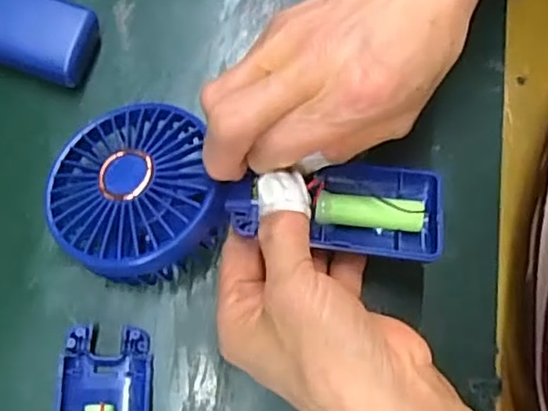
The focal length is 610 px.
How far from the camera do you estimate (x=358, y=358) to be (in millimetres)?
216

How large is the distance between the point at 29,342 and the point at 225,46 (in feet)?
0.64

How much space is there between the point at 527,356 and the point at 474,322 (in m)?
0.03

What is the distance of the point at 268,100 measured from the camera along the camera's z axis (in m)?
0.23

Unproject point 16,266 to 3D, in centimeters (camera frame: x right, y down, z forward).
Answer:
(-13.8, 3.3, 31.5)

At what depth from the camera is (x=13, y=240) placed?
1.044 feet

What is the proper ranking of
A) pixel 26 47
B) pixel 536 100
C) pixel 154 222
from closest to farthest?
pixel 154 222 < pixel 26 47 < pixel 536 100

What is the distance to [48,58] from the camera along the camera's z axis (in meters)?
0.32

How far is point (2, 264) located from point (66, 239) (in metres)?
0.07

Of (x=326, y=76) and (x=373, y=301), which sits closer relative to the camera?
(x=326, y=76)

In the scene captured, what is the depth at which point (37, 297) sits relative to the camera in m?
0.31

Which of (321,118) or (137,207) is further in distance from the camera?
(137,207)

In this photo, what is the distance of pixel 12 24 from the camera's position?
0.32m

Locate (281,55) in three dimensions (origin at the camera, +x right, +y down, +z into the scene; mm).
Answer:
(2, -58, 238)

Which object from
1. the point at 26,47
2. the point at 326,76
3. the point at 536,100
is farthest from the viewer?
the point at 536,100

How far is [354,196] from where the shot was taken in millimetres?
280

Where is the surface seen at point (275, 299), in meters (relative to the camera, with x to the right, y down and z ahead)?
(0.000, 0.035, 0.228)

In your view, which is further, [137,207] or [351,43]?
[137,207]

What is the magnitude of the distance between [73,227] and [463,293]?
20.0 cm

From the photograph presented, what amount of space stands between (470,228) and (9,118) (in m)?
0.26

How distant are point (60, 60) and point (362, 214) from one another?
0.582ft

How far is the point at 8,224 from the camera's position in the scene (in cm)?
32.0

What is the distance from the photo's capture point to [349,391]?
0.695ft
